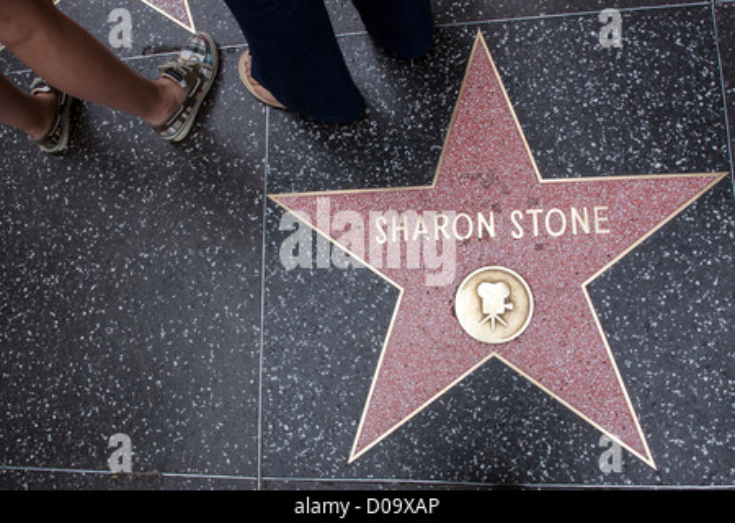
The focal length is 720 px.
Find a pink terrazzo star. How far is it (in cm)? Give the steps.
Position in the image: (518, 244)
Edges: (358, 456), (479, 35)
Span in the image = sqrt((479 - 358)**2 + (456 - 35)**2) = 438 px
True span ~ 84.2 cm
Distance from the camera = focal length * true span / span in the image = 720 * 84.2 / 438 = 138.4 cm
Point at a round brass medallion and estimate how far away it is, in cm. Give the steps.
Position in the image: (494, 304)
Edges: (459, 286), (528, 324)
Span in the image = sqrt((528 - 459)**2 + (324 - 286)**2) = 79 px
True span ~ 14.9 cm
Distance from the camera = focal length * true span / span in the image = 720 * 14.9 / 79 = 135.8 cm
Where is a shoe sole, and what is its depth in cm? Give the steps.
Position in the image: (203, 93)
Edges: (177, 143), (216, 43)
Span in the image = sqrt((216 - 177)**2 + (143 - 43)**2) = 107 px
True span ~ 22.2 cm
Distance from the camera = focal length * true span / span in the image = 720 * 22.2 / 107 = 149.4 cm
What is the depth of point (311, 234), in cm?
144.3
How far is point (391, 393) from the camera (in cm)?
138.6
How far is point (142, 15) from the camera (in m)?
1.577
